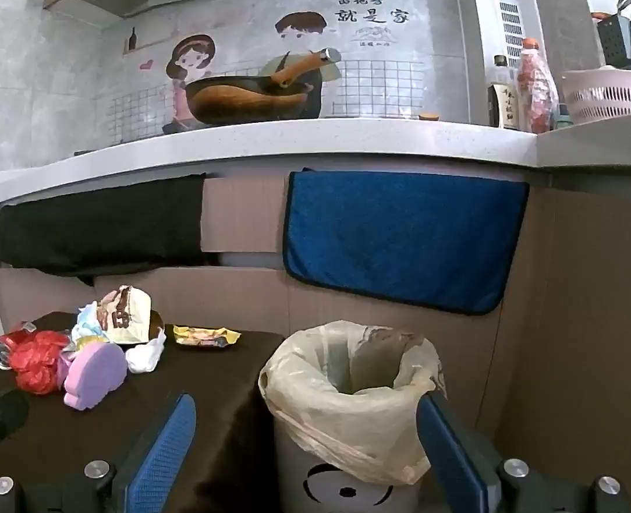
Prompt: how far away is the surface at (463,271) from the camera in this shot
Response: The range from the camera to the surface at (463,271) is 52.5 centimetres.

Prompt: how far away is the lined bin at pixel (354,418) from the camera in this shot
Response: The range from the camera to the lined bin at pixel (354,418) is 35.5 centimetres.

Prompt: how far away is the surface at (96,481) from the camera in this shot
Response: The range from the camera to the surface at (96,481) is 5.9 centimetres.

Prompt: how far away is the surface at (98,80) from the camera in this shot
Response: The range from the camera to the surface at (98,80) is 114.6 centimetres.

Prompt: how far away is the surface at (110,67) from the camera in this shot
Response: The range from the camera to the surface at (110,67) is 112.9 centimetres.

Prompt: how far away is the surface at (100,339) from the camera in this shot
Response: The range from the camera to the surface at (100,339) is 42.3 centimetres.

